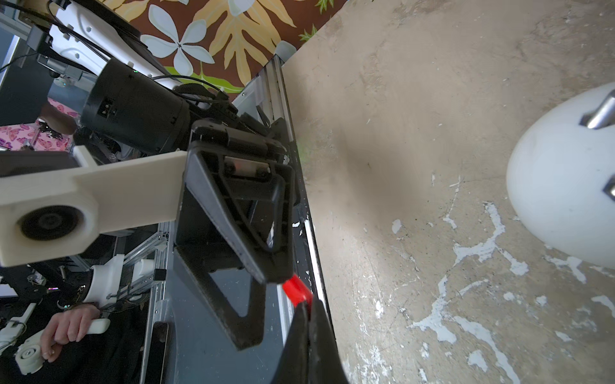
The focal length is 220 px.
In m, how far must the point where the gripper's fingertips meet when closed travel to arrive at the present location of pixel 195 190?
0.09

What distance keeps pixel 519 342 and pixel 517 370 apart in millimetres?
22

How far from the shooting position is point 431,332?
234 millimetres

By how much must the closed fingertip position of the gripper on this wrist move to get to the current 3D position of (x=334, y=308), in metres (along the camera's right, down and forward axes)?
(0.040, 0.104, 0.210)

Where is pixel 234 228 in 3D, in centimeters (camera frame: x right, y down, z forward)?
(-3.4, 1.7, 10.3)

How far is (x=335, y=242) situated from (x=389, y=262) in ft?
0.27

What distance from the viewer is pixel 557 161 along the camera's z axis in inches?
5.61

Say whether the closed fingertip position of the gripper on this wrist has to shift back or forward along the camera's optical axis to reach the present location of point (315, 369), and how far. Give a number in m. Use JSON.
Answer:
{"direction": "back", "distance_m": 0.034}

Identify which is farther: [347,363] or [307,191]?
[307,191]

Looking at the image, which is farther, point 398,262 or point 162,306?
point 162,306

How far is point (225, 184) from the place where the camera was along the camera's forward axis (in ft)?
0.38

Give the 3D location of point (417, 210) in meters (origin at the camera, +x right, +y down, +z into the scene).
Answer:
(0.141, 0.022, 0.274)

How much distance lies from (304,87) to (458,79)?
11.34 inches

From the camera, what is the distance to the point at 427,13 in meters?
0.34

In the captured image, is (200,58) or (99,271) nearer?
(200,58)

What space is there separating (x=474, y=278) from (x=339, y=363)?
0.769 ft

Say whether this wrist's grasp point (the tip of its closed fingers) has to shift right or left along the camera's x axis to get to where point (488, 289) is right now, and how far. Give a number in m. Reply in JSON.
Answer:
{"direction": "right", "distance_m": 0.182}

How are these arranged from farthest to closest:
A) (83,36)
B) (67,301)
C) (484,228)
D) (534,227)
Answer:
(67,301) → (83,36) → (484,228) → (534,227)

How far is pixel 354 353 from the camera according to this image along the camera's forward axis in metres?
0.28

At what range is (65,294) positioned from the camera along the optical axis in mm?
675

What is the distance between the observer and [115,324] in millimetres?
701

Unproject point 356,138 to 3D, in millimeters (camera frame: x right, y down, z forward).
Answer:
(83, -81, 356)

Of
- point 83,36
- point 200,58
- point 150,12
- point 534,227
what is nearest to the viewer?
point 534,227

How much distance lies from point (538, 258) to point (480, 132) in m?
0.14

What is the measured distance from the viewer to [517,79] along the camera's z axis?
0.25 metres

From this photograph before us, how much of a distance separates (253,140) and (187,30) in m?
0.50

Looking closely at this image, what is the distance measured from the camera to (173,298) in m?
0.56
